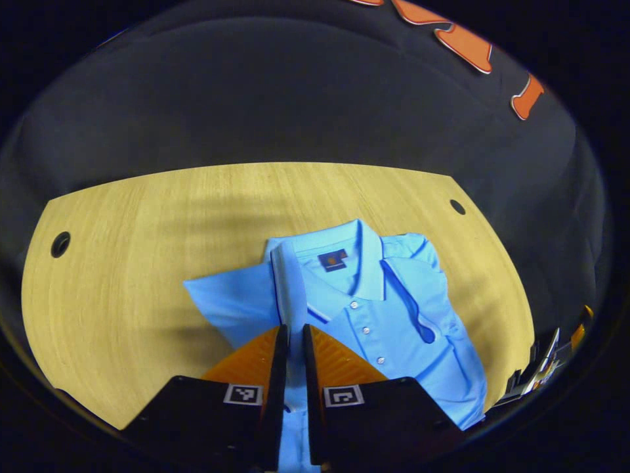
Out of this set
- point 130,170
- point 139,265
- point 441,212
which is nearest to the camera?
point 139,265

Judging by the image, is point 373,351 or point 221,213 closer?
point 373,351

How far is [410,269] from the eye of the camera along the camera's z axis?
26.2cm

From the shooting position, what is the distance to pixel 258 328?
7.09 inches

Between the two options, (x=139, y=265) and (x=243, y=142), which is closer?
(x=139, y=265)

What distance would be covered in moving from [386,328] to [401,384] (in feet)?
0.554

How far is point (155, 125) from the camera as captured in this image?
18.7 cm

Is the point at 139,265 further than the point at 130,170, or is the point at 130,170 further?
the point at 130,170

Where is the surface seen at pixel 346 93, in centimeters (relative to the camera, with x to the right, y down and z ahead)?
(5.1, -23.2, 23.3)

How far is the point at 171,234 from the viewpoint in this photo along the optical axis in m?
0.221

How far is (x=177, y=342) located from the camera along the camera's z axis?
15.1cm

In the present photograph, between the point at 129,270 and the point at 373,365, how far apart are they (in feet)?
1.022

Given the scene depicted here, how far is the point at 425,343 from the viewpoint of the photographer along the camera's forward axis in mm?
214

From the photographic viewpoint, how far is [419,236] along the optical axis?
12.36 inches

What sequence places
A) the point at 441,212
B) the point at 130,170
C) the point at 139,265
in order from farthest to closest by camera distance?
the point at 441,212, the point at 130,170, the point at 139,265

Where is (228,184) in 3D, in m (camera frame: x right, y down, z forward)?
(-0.132, -0.093, 0.297)

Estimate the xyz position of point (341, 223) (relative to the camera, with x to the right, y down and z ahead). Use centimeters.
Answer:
(3.9, -2.1, 30.6)

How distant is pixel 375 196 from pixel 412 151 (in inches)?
6.68

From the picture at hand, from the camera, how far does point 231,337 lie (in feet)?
0.555

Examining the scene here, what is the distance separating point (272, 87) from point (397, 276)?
1.052 ft

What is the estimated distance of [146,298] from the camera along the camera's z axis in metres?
0.165

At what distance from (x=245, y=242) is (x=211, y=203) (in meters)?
0.088

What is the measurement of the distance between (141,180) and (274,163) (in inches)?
9.67
